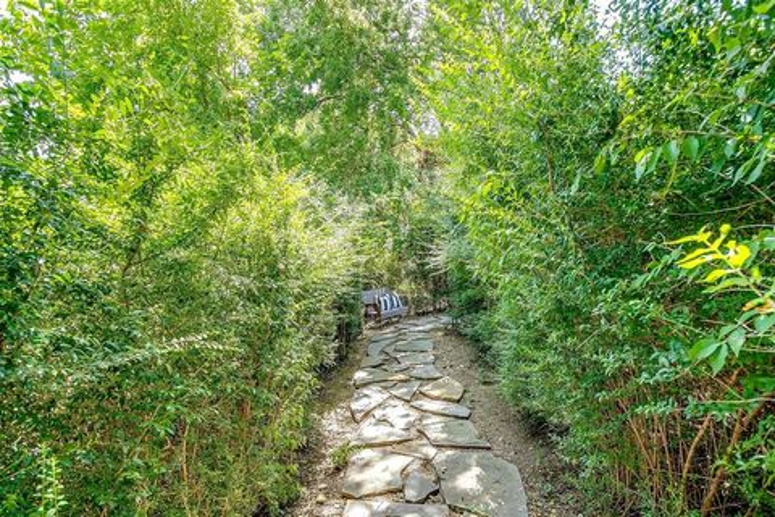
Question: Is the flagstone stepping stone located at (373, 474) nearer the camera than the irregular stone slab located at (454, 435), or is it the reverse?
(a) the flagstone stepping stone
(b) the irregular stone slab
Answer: a

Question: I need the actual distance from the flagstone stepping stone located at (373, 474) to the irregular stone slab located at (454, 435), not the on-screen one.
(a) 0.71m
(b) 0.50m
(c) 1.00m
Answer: a

